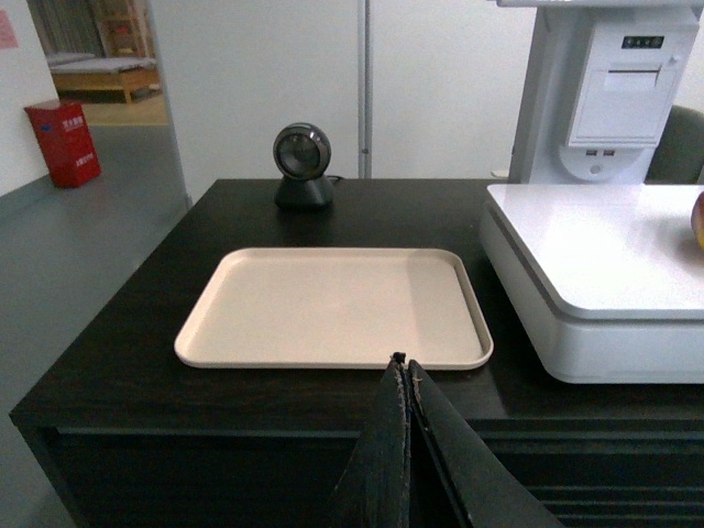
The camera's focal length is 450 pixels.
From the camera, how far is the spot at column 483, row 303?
About 50.0 cm.

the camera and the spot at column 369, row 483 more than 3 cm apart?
yes

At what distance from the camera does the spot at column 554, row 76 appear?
Maybe 58.6 cm.

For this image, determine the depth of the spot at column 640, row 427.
Roughly 36.1 cm from the viewpoint.

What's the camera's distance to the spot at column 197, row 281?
That's 55.0 cm.

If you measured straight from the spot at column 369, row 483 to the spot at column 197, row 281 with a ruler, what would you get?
I'd say 52.8 cm.

